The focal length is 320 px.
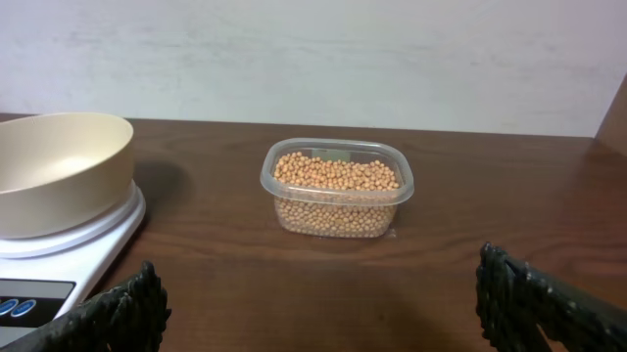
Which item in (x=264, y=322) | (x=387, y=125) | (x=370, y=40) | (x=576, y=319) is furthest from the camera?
(x=387, y=125)

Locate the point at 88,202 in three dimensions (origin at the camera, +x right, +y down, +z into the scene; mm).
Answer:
(-199, 26, 283)

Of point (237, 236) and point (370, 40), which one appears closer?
point (237, 236)

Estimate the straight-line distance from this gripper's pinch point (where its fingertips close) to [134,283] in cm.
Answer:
4.8

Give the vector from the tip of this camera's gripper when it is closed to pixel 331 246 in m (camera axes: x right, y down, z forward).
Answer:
(0.023, 0.042, 0.244)

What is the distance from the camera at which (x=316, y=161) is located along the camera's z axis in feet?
1.275

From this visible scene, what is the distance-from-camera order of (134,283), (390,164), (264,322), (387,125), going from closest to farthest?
(134,283) < (264,322) < (390,164) < (387,125)

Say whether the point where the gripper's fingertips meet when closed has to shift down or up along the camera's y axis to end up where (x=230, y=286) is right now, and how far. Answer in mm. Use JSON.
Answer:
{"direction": "down", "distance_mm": 68}

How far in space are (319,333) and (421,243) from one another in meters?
0.156

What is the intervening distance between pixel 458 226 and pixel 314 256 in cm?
17.8

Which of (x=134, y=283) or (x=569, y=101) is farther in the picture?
(x=569, y=101)

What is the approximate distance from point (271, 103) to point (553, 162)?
48.8 cm

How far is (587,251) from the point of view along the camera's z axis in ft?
1.131

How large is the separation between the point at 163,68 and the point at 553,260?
2.054 feet

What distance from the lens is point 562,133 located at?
1.985ft

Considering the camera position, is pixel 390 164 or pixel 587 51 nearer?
pixel 390 164

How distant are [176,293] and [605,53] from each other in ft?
2.399

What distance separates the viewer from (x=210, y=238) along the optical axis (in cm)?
34.3

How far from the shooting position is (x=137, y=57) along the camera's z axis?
0.546 metres

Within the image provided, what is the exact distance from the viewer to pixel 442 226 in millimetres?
374

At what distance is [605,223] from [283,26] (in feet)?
1.716

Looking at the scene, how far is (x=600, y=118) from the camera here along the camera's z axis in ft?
1.929

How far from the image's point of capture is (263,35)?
52.4 centimetres

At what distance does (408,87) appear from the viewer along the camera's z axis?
1.855 feet

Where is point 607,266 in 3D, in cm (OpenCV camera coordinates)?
(30.9, 9.6, 32.7)

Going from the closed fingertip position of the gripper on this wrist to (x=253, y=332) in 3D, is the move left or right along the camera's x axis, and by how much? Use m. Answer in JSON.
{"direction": "left", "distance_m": 0.046}

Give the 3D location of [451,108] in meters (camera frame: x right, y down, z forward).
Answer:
(0.259, -0.123, 0.584)
